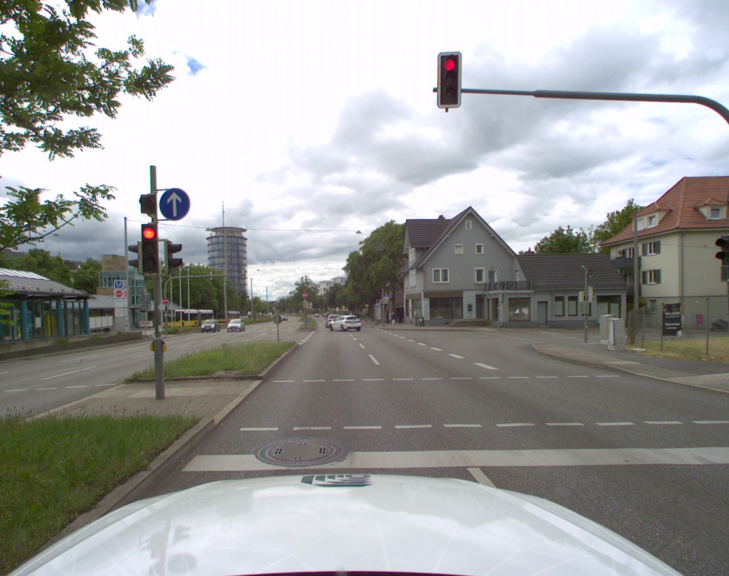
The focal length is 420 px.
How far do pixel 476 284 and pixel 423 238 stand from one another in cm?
778

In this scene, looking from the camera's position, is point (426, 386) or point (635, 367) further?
point (635, 367)

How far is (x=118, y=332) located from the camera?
101 ft

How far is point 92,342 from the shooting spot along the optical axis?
25123mm

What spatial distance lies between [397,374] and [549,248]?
48.1 metres

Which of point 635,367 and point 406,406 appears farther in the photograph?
point 635,367

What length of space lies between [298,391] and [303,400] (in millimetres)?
879

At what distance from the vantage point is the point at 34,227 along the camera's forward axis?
3.31 m

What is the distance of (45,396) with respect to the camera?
27.0ft

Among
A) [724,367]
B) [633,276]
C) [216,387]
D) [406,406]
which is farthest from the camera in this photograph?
[633,276]

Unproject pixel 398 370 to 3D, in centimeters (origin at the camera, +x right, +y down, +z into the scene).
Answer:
(88, 221, 1143)

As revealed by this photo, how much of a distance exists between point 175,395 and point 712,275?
49845 mm

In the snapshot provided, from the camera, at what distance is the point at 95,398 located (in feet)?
24.5

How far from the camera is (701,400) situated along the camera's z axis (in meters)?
7.70

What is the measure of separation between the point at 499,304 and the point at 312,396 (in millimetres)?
32568

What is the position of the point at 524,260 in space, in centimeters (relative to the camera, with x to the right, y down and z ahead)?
(1577, -261, 4408)

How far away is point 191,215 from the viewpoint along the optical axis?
7.75m

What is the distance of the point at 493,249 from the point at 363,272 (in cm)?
2090

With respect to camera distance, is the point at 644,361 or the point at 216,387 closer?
the point at 216,387

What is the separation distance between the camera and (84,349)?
76.8ft

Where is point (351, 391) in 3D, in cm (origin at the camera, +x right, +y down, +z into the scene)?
(-29, 204, 832)

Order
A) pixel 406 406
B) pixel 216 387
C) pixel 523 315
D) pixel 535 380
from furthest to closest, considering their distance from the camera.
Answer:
pixel 523 315 → pixel 535 380 → pixel 216 387 → pixel 406 406

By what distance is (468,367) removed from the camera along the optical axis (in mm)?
12247
